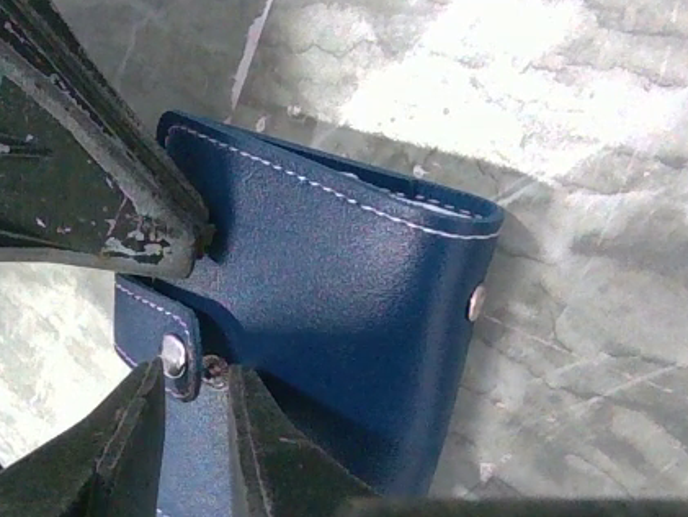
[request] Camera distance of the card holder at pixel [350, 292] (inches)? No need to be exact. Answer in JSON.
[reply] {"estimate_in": 5}
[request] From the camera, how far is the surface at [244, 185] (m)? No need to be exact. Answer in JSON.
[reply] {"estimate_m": 0.14}
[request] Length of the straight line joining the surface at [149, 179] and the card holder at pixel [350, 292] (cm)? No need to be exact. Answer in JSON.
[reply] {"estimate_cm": 4}
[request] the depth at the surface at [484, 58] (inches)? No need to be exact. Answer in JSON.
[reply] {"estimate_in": 5}
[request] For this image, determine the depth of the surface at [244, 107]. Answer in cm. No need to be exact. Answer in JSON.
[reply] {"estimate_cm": 15}
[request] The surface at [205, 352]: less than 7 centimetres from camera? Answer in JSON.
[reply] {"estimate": false}
